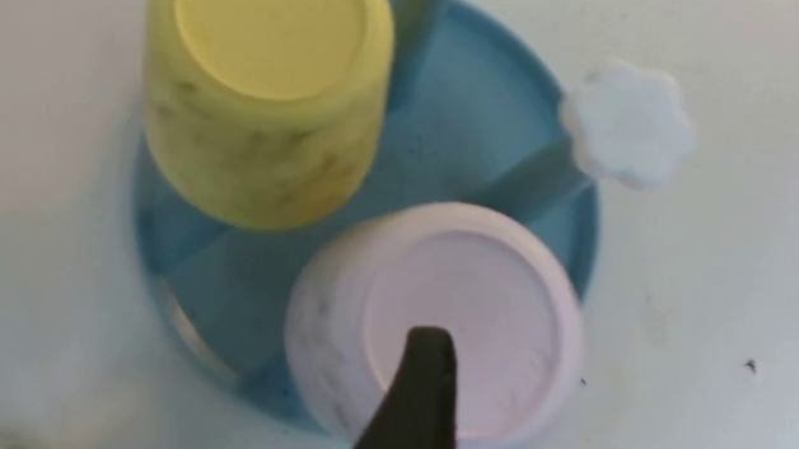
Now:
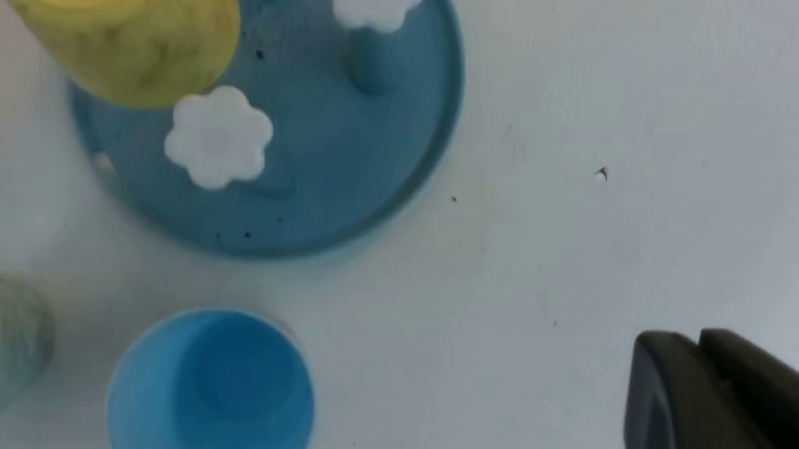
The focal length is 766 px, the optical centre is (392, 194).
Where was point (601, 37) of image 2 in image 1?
[750, 207]
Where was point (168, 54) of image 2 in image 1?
[326, 170]
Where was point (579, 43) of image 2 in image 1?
[726, 211]
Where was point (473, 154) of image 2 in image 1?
[604, 325]
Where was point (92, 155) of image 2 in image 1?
[146, 271]
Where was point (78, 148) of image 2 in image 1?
[129, 260]
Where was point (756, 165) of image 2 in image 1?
out of view
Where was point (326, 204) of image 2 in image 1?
hidden
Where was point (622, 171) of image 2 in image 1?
[773, 367]
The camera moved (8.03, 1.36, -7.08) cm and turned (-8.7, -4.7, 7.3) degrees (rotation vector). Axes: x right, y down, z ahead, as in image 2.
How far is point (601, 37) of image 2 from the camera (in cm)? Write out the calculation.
Same point in image 1: (750, 207)
Lens distortion: small
With the camera's turn undone = (750, 207) rotated by (8.7, 4.7, -7.3) degrees = (826, 36)
Shift in x = 826 - 601 = 225 px
Pixels from centre = 826 - 392 = 434 px
Depth = (focal length * move right - pixels from centre * move ahead) / shift = (766 * 8.03 - 434 * (-7.08)) / 225 = (6150.98 - (-3072.72)) / 225 = 9223.7 / 225 = 41.0 cm
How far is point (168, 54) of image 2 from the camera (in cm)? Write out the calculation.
Same point in image 1: (326, 170)
Lens distortion: small
With the camera's turn undone = (326, 170) rotated by (8.7, 4.7, -7.3) degrees = (378, 57)
Shift in x = 378 - 168 = 210 px
Pixels from centre = 378 - 392 = -14 px
Depth = (focal length * move right - pixels from centre * move ahead) / shift = (766 * 8.03 - (-14) * (-7.08)) / 210 = (6150.98 - 99.12) / 210 = 6051.86 / 210 = 28.8 cm
